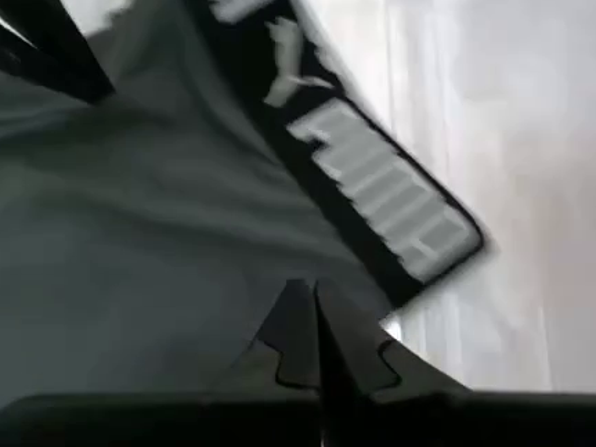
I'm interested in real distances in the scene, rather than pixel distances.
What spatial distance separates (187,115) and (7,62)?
65 mm

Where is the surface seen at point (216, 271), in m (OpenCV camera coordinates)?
(-0.030, 0.018, 0.164)

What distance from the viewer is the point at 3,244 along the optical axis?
167mm

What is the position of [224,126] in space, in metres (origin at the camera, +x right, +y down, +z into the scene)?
(-0.029, -0.038, 0.176)

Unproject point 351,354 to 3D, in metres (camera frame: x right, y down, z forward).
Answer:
(0.008, 0.021, 0.071)

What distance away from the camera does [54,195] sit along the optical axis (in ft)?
0.560

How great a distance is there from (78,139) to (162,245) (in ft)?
0.190

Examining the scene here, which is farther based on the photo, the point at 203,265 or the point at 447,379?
the point at 203,265

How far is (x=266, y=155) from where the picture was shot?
6.76 inches

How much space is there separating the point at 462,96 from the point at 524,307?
0.317ft

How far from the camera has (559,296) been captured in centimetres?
17.8

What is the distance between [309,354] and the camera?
0.228 ft

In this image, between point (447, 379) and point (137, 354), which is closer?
point (447, 379)

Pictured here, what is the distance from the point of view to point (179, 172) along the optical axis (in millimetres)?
171

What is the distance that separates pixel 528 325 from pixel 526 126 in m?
0.087

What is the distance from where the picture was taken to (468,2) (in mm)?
227

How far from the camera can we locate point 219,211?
0.547 feet

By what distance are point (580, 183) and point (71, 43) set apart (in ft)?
0.671

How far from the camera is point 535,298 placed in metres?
0.178

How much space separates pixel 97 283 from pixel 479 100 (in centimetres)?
18.1
